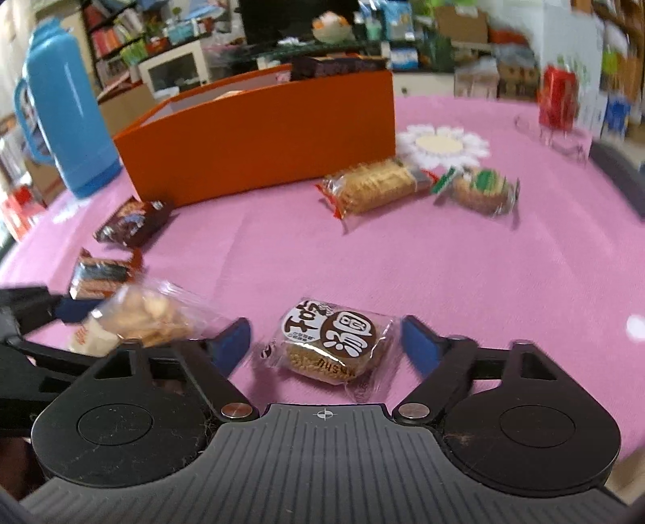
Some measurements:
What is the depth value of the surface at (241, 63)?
145.5 centimeters
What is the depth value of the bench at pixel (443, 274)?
18.8 centimeters
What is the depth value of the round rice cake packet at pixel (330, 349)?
11.9 centimeters
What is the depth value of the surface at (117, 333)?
14.4 centimeters
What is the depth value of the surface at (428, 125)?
38.3 centimeters
